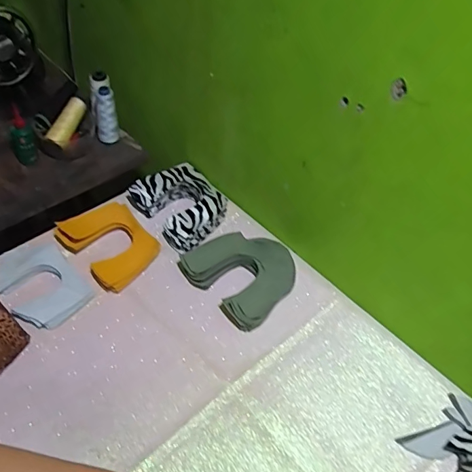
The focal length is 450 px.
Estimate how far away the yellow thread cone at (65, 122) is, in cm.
90.1
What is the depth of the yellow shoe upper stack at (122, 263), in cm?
76.8
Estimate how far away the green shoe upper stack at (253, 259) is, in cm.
75.4
